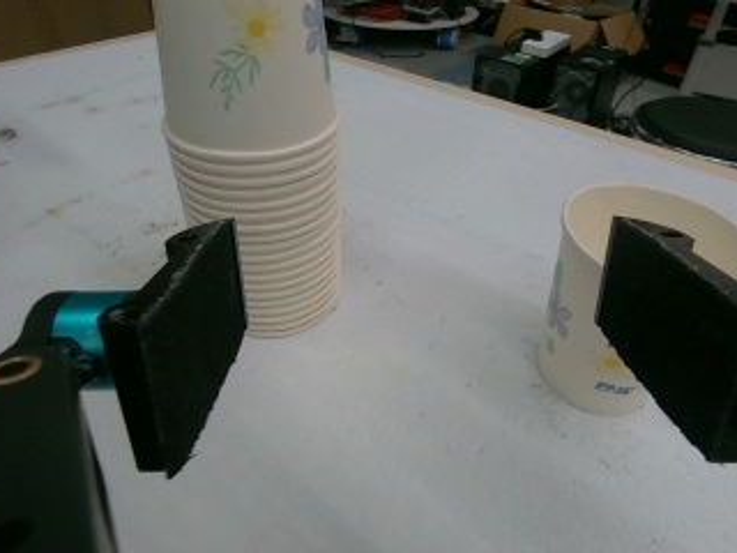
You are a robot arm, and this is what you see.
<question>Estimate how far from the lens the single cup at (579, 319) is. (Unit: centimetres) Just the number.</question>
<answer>19.4</answer>
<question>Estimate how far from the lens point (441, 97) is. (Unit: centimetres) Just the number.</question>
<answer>49.8</answer>
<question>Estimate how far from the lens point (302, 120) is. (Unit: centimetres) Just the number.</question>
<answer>19.0</answer>
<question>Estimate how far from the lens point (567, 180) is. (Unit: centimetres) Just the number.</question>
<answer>37.5</answer>
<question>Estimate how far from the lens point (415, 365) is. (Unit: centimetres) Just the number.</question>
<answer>23.6</answer>
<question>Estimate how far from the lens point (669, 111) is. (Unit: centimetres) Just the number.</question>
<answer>105.0</answer>
